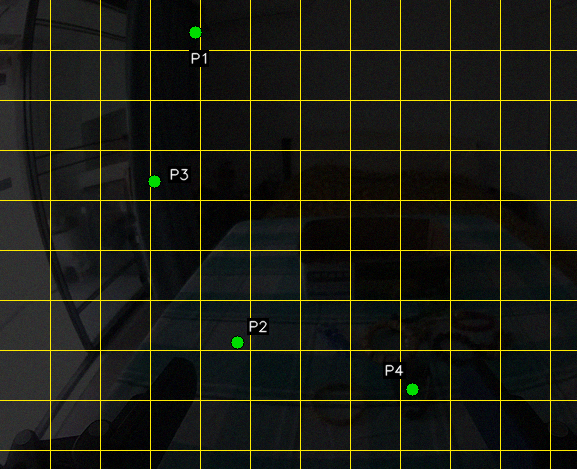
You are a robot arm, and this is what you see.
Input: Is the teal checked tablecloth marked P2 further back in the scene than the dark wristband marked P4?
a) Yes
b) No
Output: a) Yes
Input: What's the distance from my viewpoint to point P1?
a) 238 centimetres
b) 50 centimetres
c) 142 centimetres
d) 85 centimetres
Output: a) 238 centimetres
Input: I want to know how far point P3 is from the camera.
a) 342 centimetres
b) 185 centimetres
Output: b) 185 centimetres
